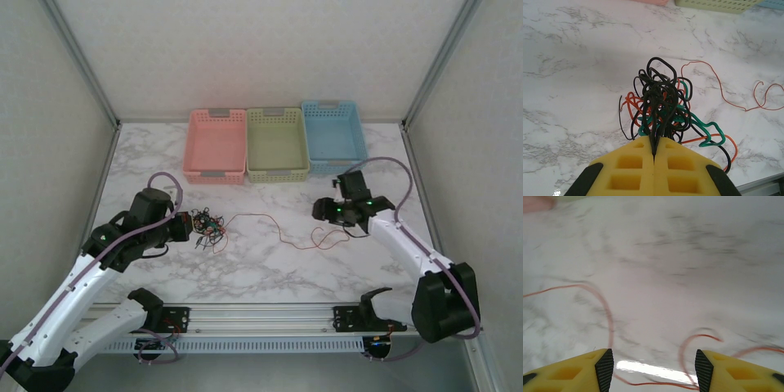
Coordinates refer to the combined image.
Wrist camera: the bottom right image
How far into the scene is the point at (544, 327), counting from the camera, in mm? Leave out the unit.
273
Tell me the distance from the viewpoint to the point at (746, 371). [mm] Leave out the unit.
68
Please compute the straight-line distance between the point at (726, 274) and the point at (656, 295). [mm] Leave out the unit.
81
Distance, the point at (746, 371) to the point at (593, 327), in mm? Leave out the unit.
209
